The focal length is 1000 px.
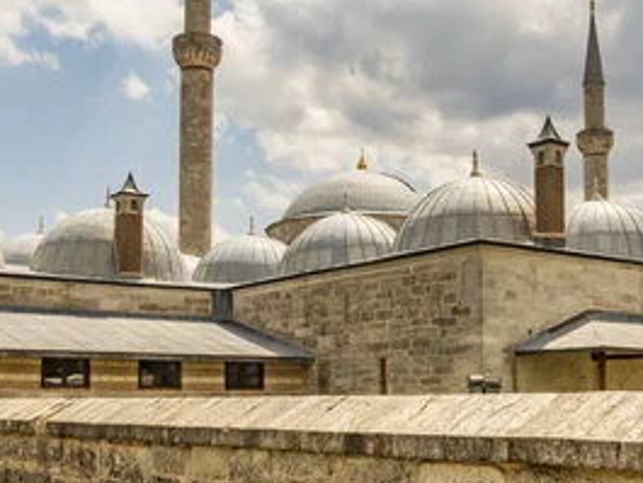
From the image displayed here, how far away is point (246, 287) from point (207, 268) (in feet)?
19.6

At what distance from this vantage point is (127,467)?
6584mm

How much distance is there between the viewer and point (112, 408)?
7070 mm

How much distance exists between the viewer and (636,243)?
24363 millimetres

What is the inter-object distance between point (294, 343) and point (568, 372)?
6.31 metres

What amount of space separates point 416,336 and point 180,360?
4.78m

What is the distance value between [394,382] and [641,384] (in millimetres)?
5328

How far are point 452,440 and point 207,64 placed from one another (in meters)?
29.6

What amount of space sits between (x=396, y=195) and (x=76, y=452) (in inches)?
1169

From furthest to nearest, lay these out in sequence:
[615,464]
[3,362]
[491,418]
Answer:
[3,362] > [491,418] > [615,464]

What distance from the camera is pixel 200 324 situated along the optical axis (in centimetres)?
2345

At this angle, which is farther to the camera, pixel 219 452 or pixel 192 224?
pixel 192 224

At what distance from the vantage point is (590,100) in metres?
34.8

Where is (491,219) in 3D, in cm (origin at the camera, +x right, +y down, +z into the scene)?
(379, -48, 2223)

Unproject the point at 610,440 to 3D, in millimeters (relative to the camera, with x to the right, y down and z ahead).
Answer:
(1100, 759, 3745)

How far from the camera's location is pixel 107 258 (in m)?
26.9

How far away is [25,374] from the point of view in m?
18.4

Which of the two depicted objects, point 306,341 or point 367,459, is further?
point 306,341

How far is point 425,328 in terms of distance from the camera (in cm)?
1905

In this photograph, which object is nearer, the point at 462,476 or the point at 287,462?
the point at 462,476

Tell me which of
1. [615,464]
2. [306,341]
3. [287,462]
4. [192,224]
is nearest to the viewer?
[615,464]

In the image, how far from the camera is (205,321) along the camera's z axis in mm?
23919

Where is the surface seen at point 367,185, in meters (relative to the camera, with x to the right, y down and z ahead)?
(1.68, -2.00, 36.23)
